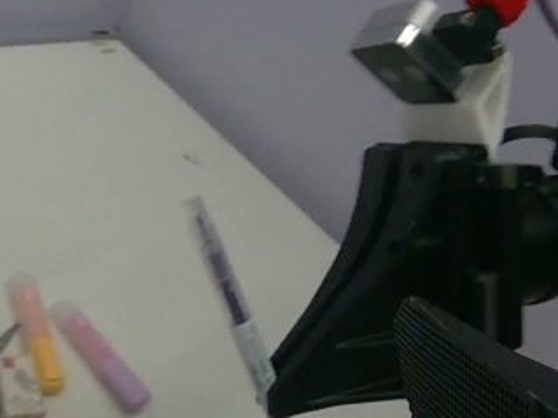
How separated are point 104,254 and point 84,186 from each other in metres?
0.101

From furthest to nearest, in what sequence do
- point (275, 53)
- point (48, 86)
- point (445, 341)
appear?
point (275, 53)
point (48, 86)
point (445, 341)

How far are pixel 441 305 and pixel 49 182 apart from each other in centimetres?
52.8

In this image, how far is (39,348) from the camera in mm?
529

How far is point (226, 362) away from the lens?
25.59 inches

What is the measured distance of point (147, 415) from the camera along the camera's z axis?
1.826ft

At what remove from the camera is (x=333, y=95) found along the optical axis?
0.921 m

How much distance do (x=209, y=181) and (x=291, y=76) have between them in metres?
0.195

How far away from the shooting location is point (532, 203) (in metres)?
0.299

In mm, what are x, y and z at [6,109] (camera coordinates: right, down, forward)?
(-312, -114, 759)

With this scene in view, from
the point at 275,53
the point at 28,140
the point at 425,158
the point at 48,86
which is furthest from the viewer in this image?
the point at 275,53

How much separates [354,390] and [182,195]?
565 mm

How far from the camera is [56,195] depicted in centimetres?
69.7

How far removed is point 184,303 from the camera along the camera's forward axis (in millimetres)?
681

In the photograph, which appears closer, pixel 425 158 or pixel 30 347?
pixel 425 158

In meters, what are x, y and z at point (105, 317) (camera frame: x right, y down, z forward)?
(-0.159, 0.099, 0.612)

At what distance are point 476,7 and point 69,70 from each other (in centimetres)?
72.1

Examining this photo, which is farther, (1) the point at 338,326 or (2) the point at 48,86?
(2) the point at 48,86

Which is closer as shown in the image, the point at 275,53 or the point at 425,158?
the point at 425,158

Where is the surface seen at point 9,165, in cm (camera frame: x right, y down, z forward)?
(-28.2, -4.6, 69.3)

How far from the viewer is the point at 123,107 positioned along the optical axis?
2.931ft

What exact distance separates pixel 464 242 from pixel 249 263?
524 mm

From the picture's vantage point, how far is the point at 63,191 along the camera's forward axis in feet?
2.325
